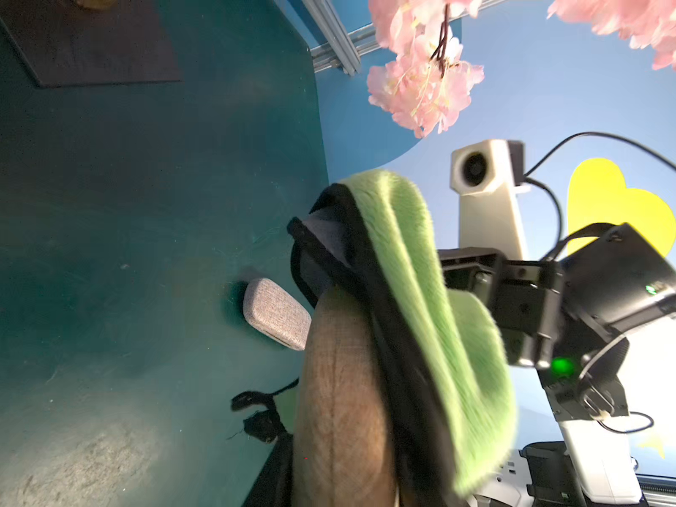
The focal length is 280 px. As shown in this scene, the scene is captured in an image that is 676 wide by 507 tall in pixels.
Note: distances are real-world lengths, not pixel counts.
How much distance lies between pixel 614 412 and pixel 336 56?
702mm

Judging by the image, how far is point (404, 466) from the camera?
0.067 meters

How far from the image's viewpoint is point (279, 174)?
1.536 ft

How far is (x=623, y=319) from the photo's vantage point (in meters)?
0.204

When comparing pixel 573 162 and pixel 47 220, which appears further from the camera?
pixel 573 162

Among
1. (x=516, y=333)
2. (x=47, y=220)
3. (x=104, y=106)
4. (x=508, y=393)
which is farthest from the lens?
(x=104, y=106)

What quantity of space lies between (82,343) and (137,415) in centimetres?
7.2

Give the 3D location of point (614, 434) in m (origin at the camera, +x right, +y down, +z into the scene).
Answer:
(0.296, 0.181, 0.286)

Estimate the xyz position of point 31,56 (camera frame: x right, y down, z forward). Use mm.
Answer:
(-199, -120, 198)

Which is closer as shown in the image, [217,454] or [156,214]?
[156,214]

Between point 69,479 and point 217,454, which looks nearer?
point 69,479

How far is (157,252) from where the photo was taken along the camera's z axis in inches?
10.27

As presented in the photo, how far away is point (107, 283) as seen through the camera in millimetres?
220

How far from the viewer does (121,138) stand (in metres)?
0.245

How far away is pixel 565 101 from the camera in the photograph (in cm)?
56.2

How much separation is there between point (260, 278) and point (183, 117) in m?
0.180

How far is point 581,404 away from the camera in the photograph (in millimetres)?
255

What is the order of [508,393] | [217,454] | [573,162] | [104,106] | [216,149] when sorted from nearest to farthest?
[508,393] < [104,106] < [217,454] < [216,149] < [573,162]

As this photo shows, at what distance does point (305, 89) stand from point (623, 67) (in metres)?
0.584

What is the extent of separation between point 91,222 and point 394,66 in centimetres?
28.2

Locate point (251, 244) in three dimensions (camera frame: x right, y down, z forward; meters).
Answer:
(-0.116, -0.009, 0.382)

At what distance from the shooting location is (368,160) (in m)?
0.674

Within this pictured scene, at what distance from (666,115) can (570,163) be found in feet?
0.507
